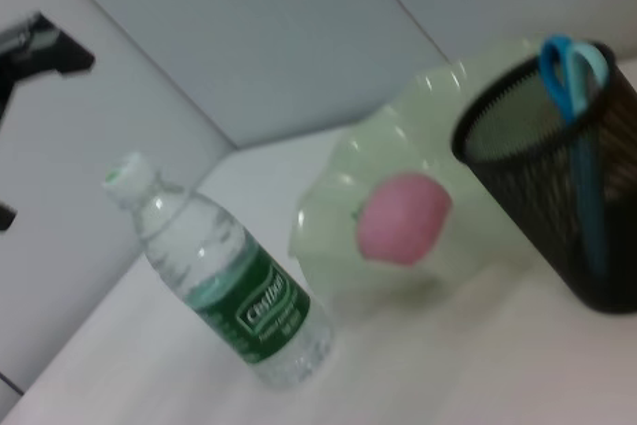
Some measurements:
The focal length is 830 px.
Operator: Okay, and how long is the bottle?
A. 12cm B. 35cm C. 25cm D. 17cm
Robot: D
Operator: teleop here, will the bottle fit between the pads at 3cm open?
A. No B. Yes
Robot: A
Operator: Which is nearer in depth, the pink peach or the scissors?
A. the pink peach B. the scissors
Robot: B
